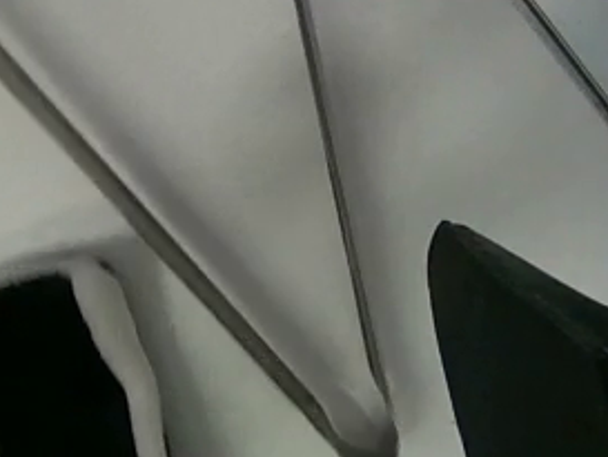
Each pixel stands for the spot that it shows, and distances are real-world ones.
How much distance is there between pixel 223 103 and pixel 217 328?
0.072 meters

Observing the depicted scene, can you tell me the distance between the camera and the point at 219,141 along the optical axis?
278 mm

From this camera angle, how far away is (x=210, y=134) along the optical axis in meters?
0.278

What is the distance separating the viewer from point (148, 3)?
27.3 centimetres

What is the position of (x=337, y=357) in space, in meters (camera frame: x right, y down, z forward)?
(0.010, 0.040, 0.287)

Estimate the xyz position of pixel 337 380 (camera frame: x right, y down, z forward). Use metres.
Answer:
(0.010, 0.047, 0.288)

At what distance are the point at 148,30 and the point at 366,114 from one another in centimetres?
7.4

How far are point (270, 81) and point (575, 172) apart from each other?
9.7cm

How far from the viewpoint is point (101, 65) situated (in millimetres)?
276

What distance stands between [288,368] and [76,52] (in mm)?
122

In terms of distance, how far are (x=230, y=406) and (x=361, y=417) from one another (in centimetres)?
4.2

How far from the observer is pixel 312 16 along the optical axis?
0.272m

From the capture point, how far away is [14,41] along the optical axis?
27.6 cm

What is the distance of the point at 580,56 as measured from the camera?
0.277m

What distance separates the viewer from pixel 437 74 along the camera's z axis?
0.273 meters

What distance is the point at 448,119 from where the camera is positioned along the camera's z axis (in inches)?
10.84

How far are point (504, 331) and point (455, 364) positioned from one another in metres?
0.025

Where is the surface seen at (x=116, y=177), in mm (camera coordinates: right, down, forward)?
(-60, -17, 280)
